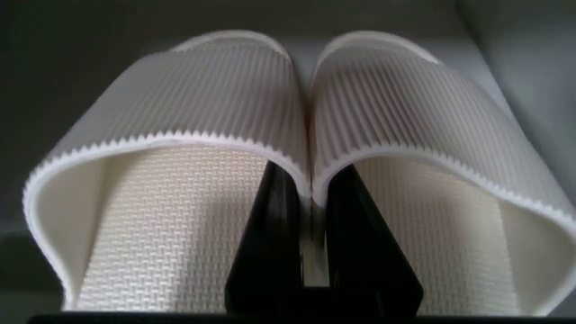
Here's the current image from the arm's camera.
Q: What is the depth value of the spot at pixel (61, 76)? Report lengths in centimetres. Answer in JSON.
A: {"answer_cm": 24.2}
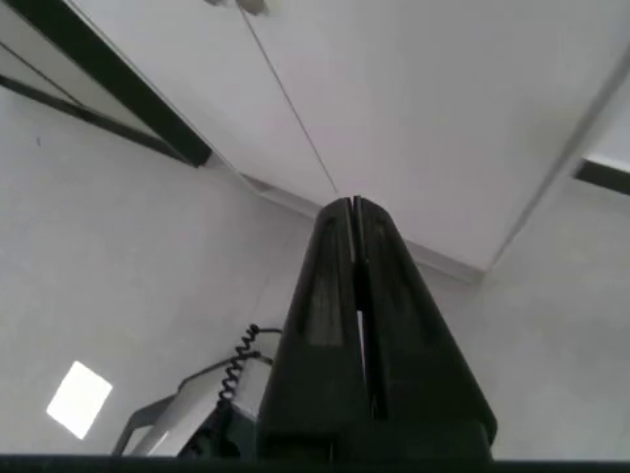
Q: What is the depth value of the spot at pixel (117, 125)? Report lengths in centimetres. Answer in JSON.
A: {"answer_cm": 113.8}
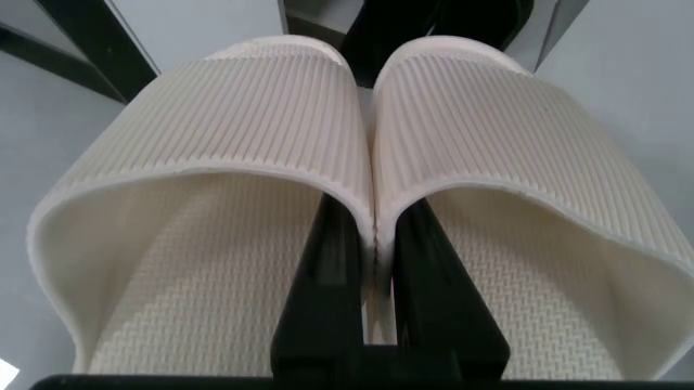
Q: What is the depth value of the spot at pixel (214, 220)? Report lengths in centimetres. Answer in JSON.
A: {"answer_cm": 21.2}
